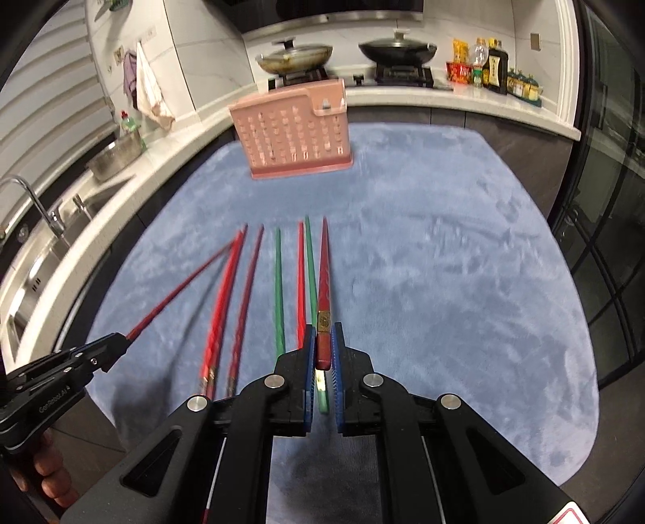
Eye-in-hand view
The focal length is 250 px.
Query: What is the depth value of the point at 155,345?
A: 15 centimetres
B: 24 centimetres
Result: B
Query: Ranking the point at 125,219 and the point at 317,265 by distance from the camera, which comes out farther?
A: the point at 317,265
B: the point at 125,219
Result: B
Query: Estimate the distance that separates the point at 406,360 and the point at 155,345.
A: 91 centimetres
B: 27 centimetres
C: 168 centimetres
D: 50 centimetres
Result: B
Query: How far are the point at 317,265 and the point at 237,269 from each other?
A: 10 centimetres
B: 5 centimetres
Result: A
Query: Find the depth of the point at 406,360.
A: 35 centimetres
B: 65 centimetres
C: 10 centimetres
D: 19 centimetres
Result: D
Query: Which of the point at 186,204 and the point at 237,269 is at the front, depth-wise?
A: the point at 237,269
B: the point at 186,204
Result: A
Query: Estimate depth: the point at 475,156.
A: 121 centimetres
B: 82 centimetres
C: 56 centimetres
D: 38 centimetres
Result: D
